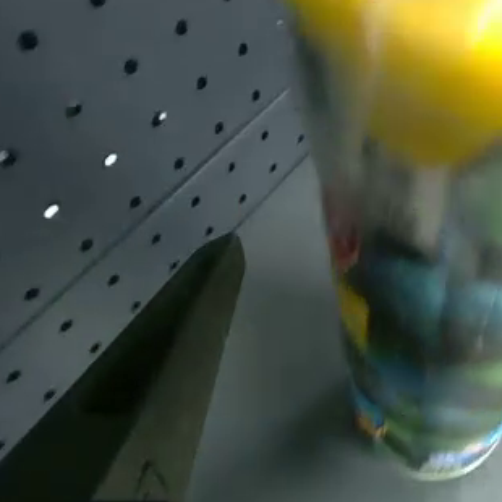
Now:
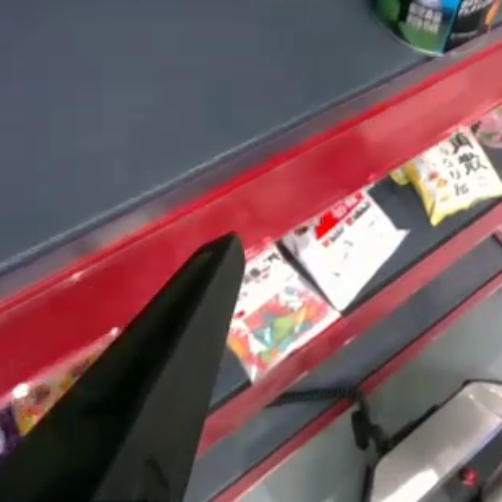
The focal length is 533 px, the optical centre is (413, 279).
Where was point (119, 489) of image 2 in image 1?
on the gripper
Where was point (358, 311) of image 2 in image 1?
out of view
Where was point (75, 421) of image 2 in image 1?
on the gripper
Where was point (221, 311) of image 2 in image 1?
on the gripper
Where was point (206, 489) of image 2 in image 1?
out of view
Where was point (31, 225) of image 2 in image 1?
out of view
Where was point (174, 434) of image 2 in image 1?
on the gripper
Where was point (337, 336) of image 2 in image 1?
out of view
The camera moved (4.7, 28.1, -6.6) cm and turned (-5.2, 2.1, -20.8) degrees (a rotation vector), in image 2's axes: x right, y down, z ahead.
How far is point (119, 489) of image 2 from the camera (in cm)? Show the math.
In image 1: it moves with the camera, so can't triangulate
Estimated depth ≈ 7.2 cm
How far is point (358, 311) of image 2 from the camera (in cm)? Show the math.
In image 1: out of view, so can't triangulate
Estimated depth ≈ 65.1 cm
